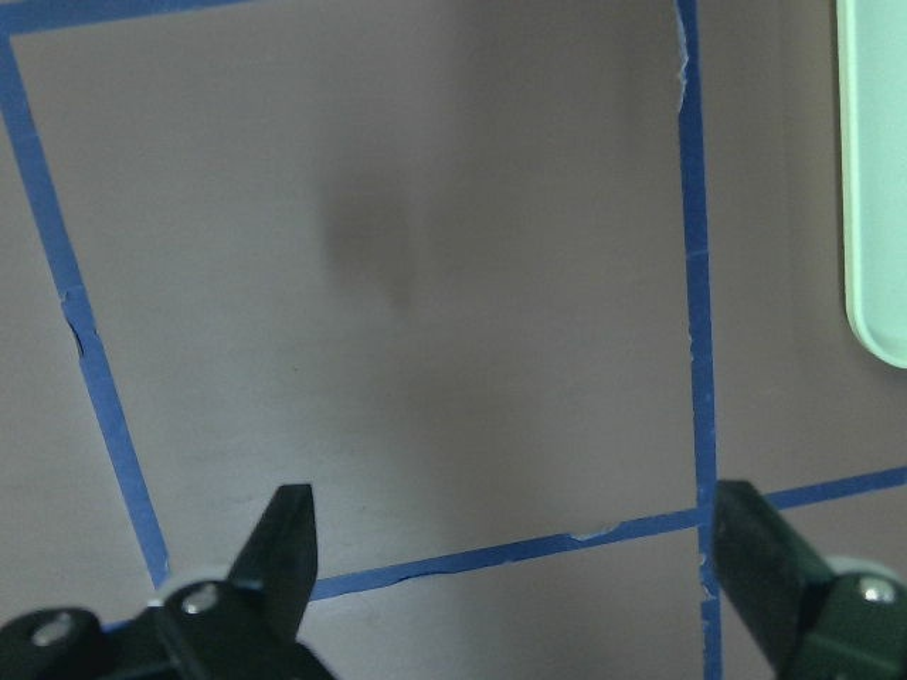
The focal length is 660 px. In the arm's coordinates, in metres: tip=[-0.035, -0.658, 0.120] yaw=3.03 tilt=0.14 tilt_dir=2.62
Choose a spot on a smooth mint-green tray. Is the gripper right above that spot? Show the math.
Smooth mint-green tray: at (870, 24)
Going straight down, the gripper lands at: (463, 360)
Gap right in the picture ≈ 0.158 m
Gap up in the picture ≈ 0.125 m
Picture right, in the arm's axes = (cos(yaw), sin(yaw)) = (cos(3.03), sin(3.03)) = (-0.994, 0.111)
Picture up, in the arm's axes = (-sin(yaw), cos(yaw)) = (-0.111, -0.994)
Move = gap right × picture right + gap up × picture up = 0.158 × (-0.994, 0.111) + 0.125 × (-0.111, -0.994) = (-0.171, -0.107) m
New position = tip + move = (-0.035, -0.658) + (-0.171, -0.107) = (-0.206, -0.765) m
Length of the move = √((-0.171)² + (-0.107)²) = 0.202 m
Lined up (within 0.02 m)? 0.202 ≥ 0.02, so no
